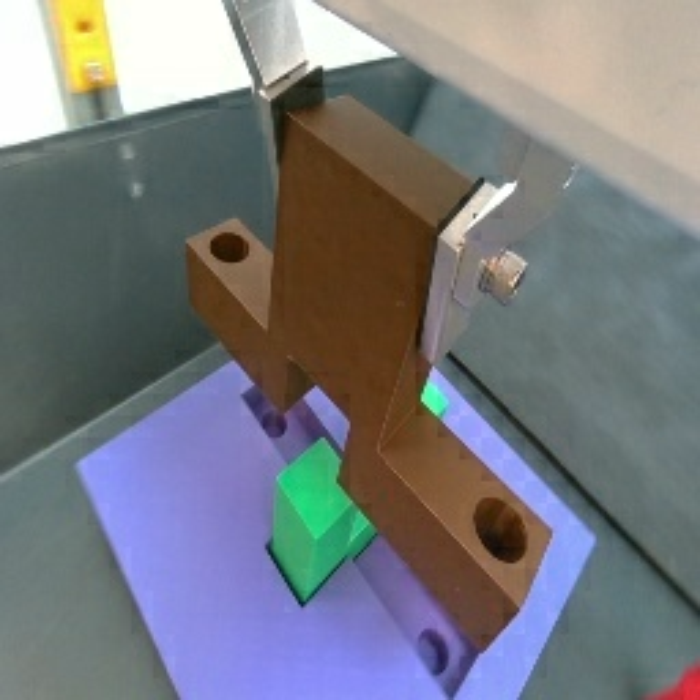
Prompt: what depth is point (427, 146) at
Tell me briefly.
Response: I'd say 45.1cm.

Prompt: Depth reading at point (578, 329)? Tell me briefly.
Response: That's 36.9cm.

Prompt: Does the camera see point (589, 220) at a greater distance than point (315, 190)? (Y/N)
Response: Y

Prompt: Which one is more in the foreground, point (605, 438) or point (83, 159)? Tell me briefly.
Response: Point (83, 159) is closer.

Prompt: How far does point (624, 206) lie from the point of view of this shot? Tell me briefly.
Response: 36.1cm or so.

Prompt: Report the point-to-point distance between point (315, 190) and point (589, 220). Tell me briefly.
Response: About 33.1cm.

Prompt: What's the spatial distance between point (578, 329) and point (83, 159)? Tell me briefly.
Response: I'd say 39.0cm.

